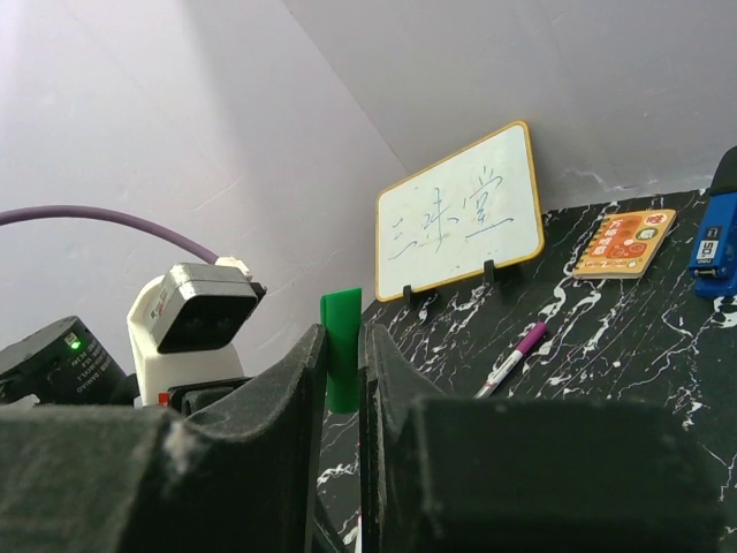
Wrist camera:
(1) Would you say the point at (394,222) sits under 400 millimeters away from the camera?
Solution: no
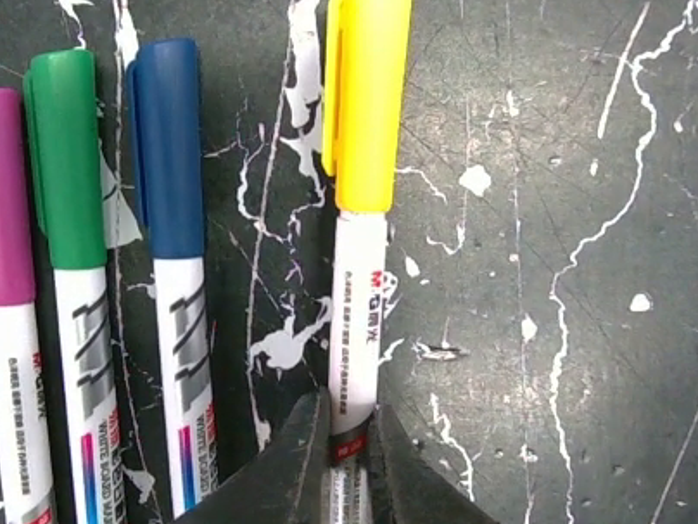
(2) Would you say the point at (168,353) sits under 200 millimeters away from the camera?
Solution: yes
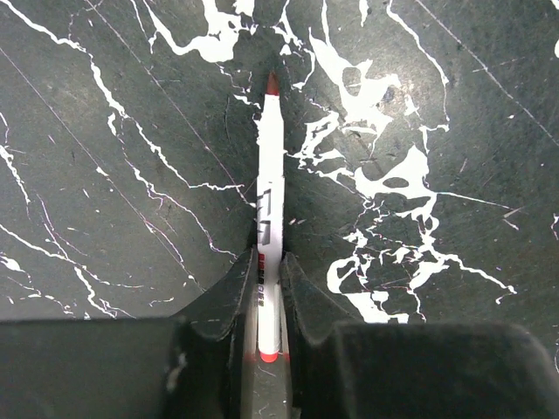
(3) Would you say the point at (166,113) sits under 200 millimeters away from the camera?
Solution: yes
